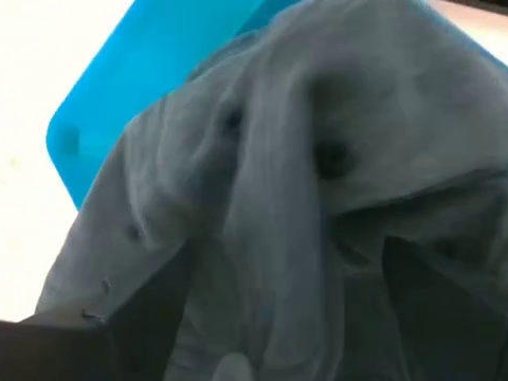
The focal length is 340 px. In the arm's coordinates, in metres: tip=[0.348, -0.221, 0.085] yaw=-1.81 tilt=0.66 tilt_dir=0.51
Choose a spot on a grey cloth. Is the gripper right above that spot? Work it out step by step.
Grey cloth: pixel (338, 138)
Spot straight below the gripper: (289, 251)
Gap right in the image ≈ 0.017 m
Gap up in the image ≈ 0.035 m
Image right, in the arm's axes = (cos(yaw), sin(yaw)) = (cos(-1.81), sin(-1.81)) = (-0.237, -0.972)
Image up, in the arm's axes = (-sin(yaw), cos(yaw)) = (0.972, -0.237)
Move = gap right · image right + gap up · image up = 0.017 · (-0.237, -0.972) + 0.035 · (0.972, -0.237) = (0.030, -0.025) m
New position = tip + move = (0.348, -0.221) + (0.030, -0.025) = (0.378, -0.246) m
Distance to move = √(0.030² + (-0.025)²) = 0.039 m
Lined up (within 0.02 m)? 0.039 ≥ 0.02, so no
